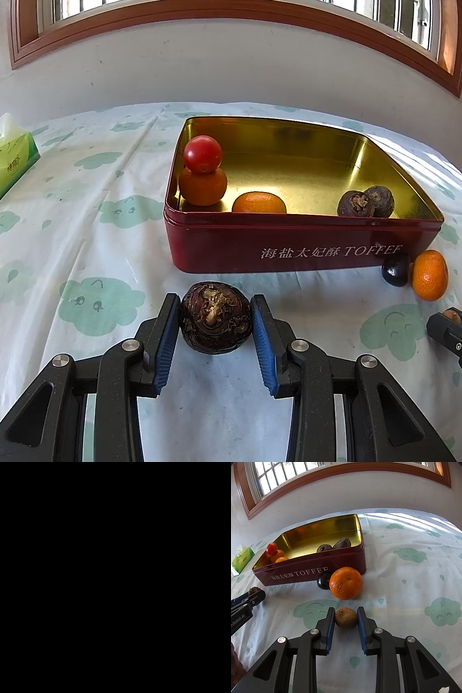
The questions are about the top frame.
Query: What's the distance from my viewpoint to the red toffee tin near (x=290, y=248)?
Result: Approx. 14.6 centimeters
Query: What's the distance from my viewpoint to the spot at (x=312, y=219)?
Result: Approx. 13.2 centimeters
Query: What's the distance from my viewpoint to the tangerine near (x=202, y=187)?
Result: Approx. 18.8 centimeters
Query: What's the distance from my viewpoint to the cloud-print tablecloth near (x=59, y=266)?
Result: Approx. 14.8 centimeters
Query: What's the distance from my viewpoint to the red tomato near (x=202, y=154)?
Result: Approx. 17.2 centimeters
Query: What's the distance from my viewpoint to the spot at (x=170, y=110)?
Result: Approx. 41.7 centimeters
